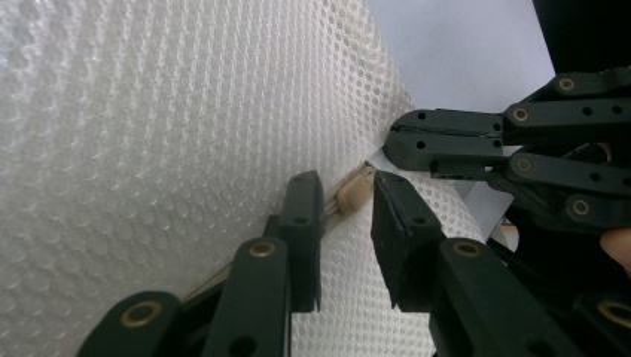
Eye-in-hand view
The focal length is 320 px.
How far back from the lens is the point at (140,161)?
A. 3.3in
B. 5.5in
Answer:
A
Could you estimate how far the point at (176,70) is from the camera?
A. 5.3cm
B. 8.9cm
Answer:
B
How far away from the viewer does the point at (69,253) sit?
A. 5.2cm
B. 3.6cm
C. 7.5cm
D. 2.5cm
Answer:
C
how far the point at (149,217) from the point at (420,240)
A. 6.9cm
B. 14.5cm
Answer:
A
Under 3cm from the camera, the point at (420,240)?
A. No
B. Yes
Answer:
A
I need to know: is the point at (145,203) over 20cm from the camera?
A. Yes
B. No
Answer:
B
